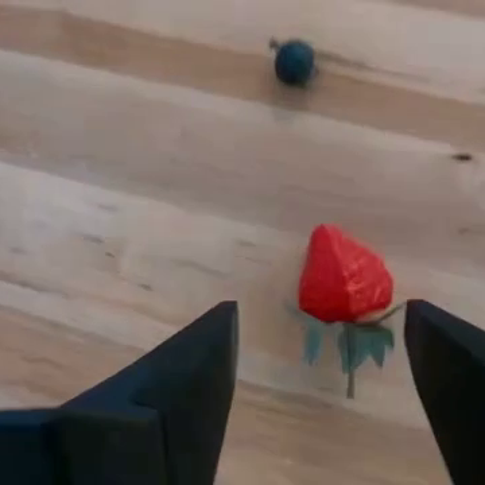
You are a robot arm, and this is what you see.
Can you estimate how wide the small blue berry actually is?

14 mm

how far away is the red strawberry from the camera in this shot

137 mm

